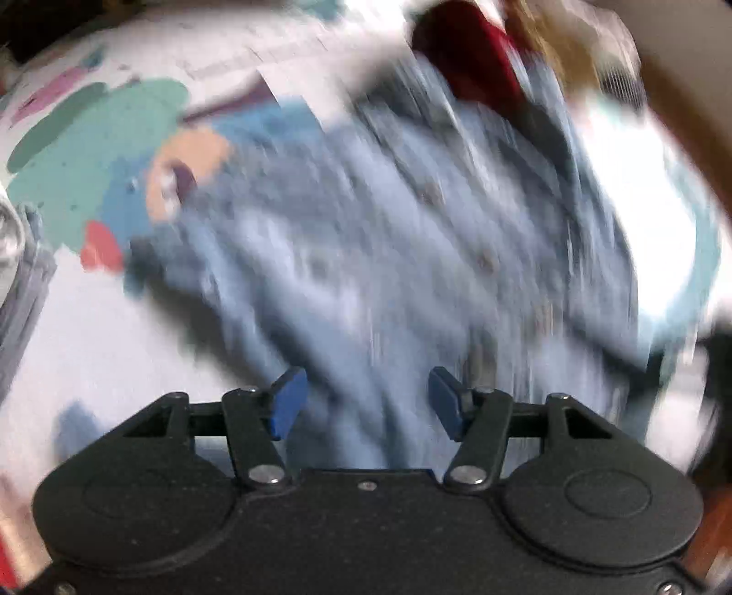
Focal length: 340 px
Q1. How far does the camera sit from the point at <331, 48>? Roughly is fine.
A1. The point at <331, 48> lies at roughly 41 centimetres from the camera.

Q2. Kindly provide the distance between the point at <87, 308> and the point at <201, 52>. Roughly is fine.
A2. The distance from the point at <87, 308> to the point at <201, 52> is 43 centimetres.

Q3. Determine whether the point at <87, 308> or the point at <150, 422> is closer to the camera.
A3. Comparing the point at <87, 308> and the point at <150, 422>, the smaller distance from the camera belongs to the point at <150, 422>.

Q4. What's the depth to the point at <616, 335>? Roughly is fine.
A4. Looking through the camera, the point at <616, 335> is about 28 centimetres away.

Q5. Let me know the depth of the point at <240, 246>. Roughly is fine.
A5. The distance from the camera to the point at <240, 246> is 27 centimetres.

